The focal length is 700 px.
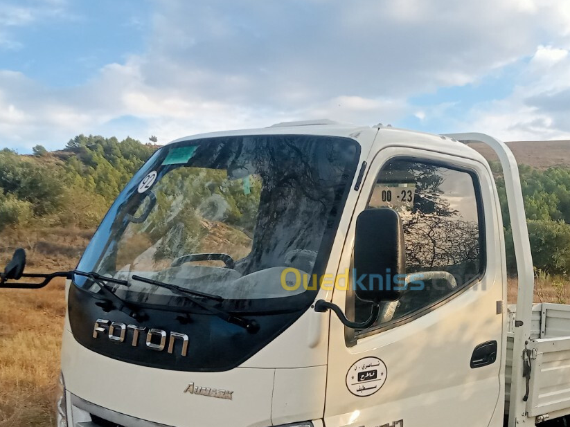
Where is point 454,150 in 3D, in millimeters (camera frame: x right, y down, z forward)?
(895, -335, 3667)

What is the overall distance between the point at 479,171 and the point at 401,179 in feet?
2.16

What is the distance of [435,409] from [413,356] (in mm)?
314

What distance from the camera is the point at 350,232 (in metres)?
3.02

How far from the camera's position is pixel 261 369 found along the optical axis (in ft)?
9.11

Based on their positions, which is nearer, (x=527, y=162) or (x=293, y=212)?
(x=293, y=212)

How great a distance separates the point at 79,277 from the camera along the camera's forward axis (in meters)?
3.63

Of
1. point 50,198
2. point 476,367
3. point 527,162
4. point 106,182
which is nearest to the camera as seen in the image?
point 476,367

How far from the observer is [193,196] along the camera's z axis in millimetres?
3670

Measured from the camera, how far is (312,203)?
10.4 feet

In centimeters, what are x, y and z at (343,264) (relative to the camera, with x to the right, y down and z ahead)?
(25, 22, 296)

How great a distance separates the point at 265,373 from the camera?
9.08 ft

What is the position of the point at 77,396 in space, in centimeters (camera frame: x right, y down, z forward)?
(-101, 90, 354)

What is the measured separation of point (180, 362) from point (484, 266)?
1.66 m

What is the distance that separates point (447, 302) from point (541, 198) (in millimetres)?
26115

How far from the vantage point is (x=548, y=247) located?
23.4 m

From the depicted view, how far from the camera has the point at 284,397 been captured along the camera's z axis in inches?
108

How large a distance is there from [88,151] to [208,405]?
36.4m

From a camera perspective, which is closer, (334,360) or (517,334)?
(334,360)

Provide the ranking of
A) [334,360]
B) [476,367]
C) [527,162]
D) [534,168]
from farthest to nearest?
[527,162] → [534,168] → [476,367] → [334,360]

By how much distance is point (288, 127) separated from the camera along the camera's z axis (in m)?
3.69

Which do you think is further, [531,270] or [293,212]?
[531,270]

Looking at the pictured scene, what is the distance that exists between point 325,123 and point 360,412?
59.5 inches
